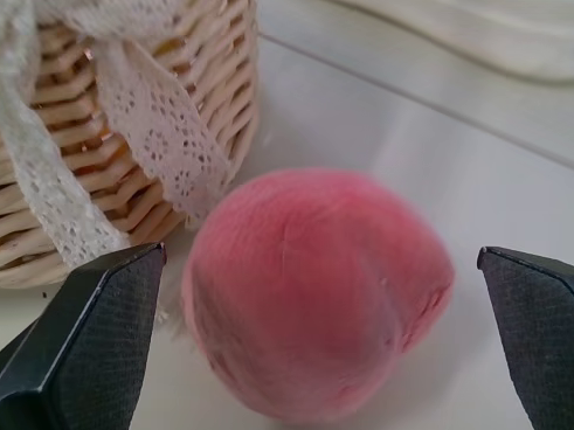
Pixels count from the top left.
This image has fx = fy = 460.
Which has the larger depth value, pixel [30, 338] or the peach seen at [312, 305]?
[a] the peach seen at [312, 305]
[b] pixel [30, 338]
a
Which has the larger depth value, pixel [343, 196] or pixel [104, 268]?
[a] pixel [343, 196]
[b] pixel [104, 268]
a
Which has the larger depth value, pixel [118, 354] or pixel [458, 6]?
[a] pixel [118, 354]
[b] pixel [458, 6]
b
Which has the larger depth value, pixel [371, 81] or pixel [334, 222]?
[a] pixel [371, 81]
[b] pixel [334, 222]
a
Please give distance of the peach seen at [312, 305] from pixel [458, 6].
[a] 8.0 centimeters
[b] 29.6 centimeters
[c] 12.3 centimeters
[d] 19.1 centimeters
d
